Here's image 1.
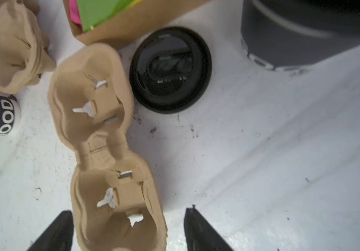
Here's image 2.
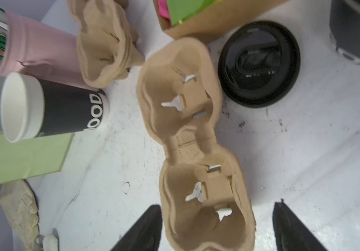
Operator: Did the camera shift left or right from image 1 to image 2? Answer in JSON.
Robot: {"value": "left"}
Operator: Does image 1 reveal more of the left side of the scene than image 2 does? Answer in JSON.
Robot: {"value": "no"}
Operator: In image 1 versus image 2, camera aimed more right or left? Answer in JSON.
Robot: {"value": "right"}
